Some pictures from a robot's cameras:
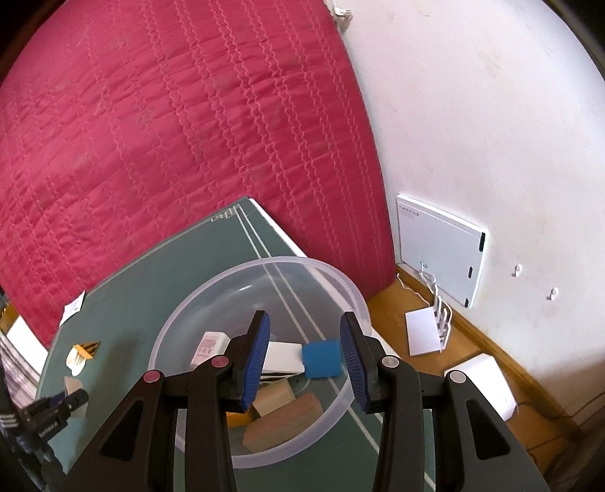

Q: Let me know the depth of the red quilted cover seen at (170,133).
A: Approximately 506 mm.
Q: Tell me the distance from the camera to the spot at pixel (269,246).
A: Approximately 375 mm.
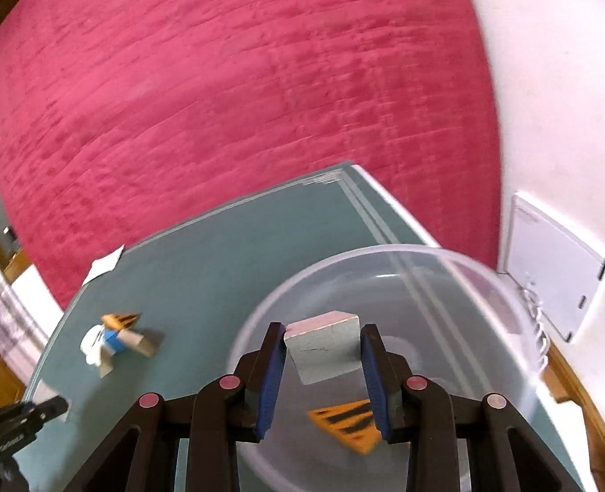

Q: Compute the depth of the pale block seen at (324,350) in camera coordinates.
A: Approximately 108 mm.
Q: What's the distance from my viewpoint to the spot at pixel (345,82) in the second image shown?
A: Approximately 558 mm.
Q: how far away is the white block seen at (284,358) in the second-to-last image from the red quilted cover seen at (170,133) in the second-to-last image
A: Approximately 646 mm.
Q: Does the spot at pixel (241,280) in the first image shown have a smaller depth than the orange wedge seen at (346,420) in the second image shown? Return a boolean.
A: False
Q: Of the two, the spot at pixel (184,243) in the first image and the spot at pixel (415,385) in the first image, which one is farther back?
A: The spot at pixel (184,243) in the first image.
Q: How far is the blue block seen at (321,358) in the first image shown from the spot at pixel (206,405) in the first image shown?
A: Approximately 135 mm.
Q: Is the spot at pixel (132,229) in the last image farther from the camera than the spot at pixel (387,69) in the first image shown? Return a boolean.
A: True
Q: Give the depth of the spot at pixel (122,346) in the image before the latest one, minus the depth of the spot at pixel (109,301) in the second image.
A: -162 mm.
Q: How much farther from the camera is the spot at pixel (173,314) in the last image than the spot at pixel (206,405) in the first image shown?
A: 281 mm.
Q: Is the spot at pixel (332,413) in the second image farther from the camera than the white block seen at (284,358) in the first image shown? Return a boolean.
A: False
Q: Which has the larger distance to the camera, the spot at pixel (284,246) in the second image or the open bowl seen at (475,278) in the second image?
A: The spot at pixel (284,246) in the second image.
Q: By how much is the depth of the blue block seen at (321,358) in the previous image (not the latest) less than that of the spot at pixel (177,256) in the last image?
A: 309 mm.
